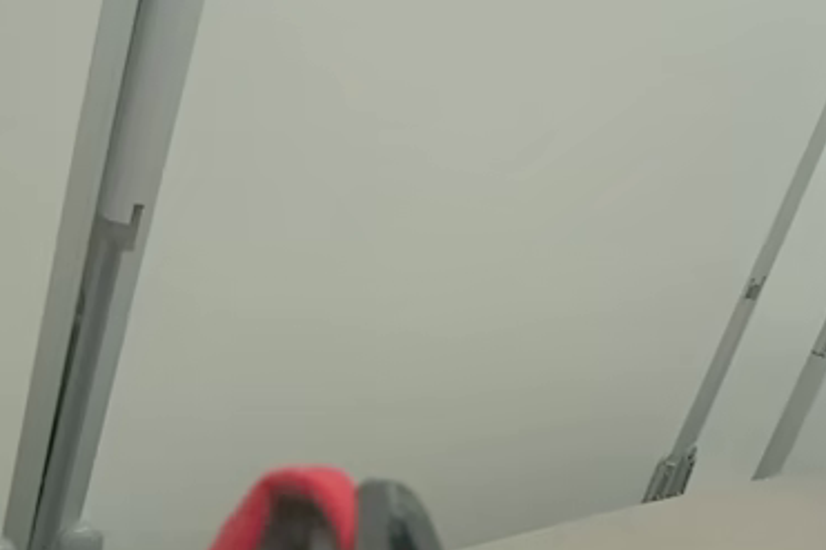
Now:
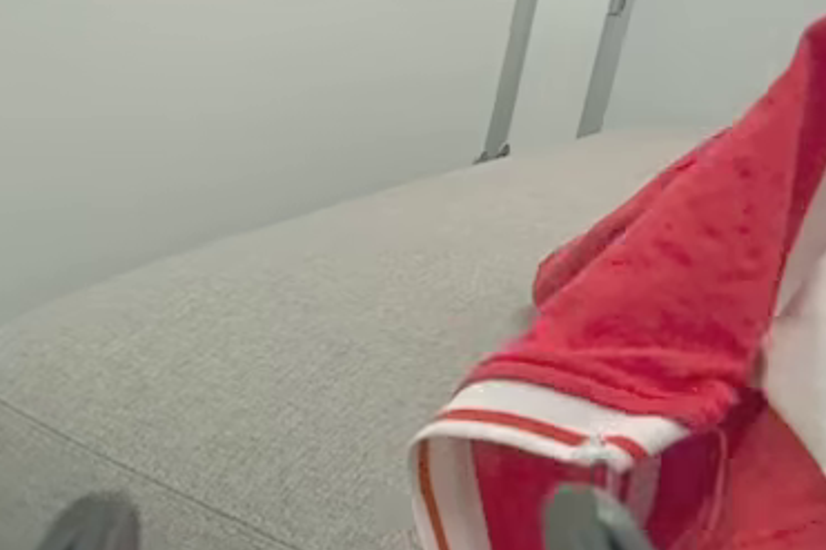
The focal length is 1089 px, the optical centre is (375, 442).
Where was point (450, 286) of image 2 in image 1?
out of view
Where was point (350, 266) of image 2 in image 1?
out of view
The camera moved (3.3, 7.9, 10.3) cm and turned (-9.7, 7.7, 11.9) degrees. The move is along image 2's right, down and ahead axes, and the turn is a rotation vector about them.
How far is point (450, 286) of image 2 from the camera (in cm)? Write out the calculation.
Match in image 1: out of view, so can't triangulate
Depth ≈ 55.9 cm
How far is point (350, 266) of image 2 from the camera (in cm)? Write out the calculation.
Match in image 1: out of view, so can't triangulate
Depth ≈ 58.2 cm
